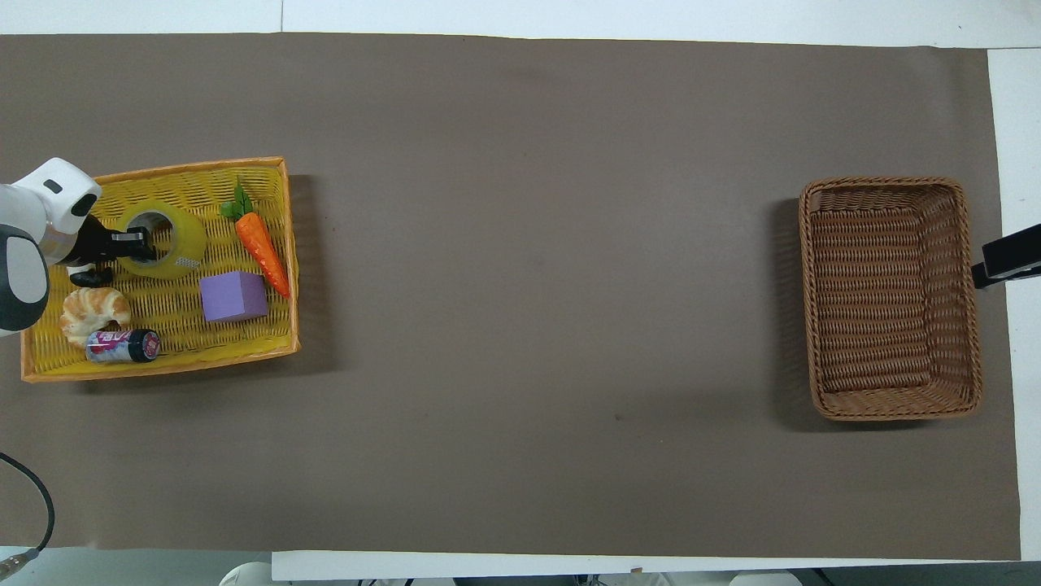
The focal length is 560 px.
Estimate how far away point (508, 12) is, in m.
0.89
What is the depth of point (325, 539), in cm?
81.6
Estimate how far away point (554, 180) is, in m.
0.87
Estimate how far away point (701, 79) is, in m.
0.88
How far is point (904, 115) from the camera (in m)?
0.88
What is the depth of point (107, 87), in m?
0.89
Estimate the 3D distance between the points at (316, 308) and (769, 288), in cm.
69.2
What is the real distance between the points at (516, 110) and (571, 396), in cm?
45.4
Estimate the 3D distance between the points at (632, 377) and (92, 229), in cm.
75.3
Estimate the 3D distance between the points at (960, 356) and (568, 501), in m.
0.60
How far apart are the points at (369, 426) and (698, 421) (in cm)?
49.4
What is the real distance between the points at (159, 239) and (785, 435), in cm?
99.4
